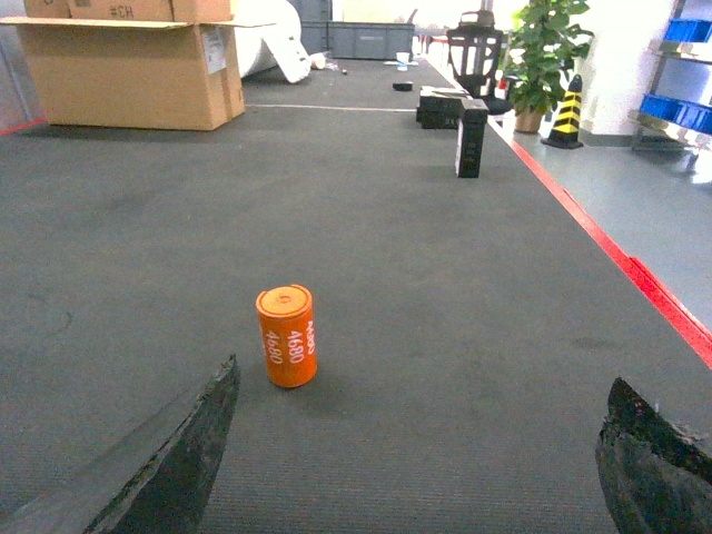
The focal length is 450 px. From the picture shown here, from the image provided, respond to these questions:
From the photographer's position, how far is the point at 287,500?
307 millimetres

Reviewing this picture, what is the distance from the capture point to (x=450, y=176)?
892 millimetres

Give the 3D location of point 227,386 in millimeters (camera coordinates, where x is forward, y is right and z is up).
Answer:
(96, -29, -23)

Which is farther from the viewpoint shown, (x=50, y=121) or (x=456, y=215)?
(x=50, y=121)

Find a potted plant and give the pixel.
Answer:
(544, 57)

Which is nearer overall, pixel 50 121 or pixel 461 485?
pixel 461 485

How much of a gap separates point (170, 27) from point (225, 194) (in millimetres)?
457

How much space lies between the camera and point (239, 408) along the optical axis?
369mm

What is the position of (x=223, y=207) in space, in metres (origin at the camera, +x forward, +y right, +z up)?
(0.732, -0.232, 0.115)

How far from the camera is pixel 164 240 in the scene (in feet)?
2.05

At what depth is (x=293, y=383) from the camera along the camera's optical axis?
0.38 m

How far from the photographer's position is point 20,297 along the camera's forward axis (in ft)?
1.63

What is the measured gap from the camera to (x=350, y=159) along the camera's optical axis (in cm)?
97.5

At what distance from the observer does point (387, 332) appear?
45.8cm

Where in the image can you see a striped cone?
(567, 111)

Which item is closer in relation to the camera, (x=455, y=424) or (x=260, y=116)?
(x=455, y=424)

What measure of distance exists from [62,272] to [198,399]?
1.885 ft

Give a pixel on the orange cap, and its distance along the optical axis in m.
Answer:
[287, 337], 0.356 m

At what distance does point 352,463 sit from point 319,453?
26 mm

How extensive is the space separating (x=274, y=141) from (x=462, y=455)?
0.92 m
